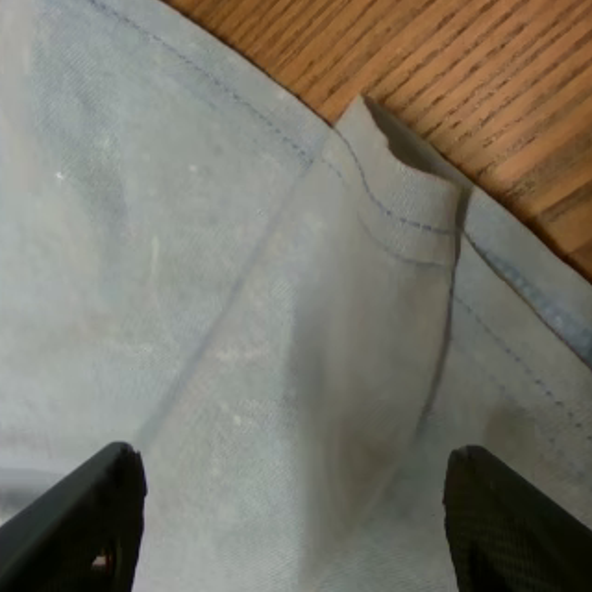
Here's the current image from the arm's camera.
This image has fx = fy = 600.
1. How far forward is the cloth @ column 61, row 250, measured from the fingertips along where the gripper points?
Around 3.7 inches forward.
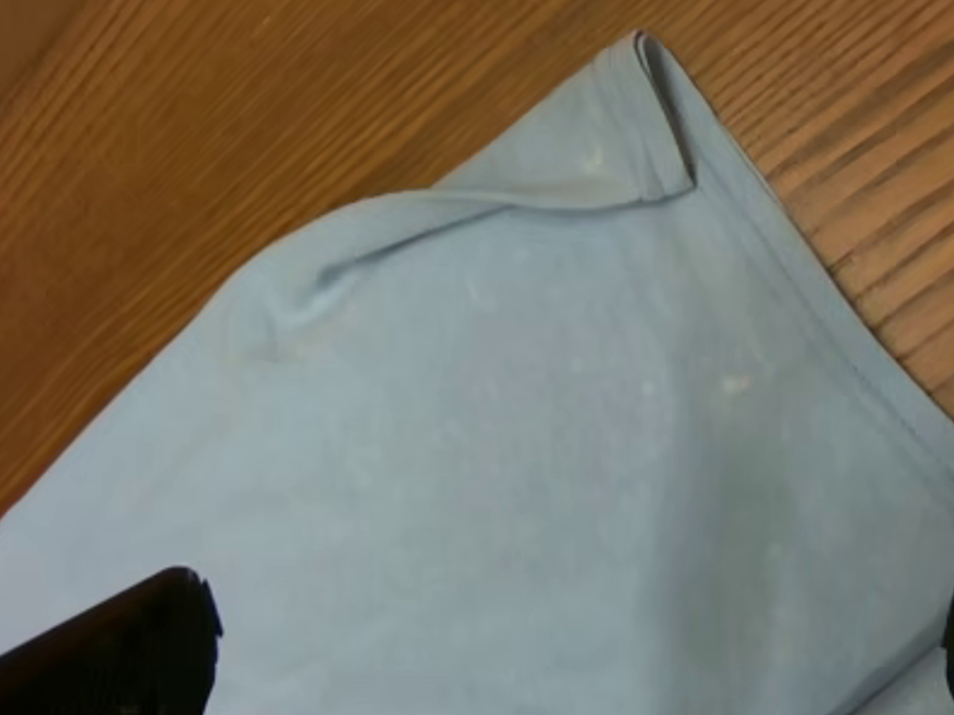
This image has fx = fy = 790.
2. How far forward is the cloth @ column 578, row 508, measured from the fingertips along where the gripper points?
Around 4.7 inches forward.
